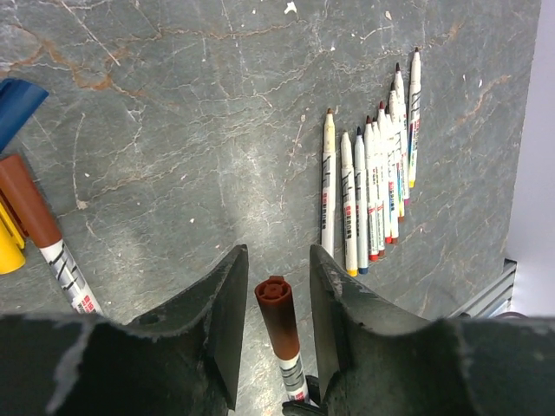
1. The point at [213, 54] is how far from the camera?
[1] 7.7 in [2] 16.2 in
[1]
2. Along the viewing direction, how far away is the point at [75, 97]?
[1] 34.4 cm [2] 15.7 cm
[2]
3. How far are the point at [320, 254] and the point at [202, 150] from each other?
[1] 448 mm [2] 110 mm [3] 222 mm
[2]
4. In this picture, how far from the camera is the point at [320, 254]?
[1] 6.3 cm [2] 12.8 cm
[2]
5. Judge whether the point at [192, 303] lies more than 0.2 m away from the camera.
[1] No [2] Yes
[1]
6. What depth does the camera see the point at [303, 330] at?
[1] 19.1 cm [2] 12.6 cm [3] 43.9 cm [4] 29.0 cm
[4]
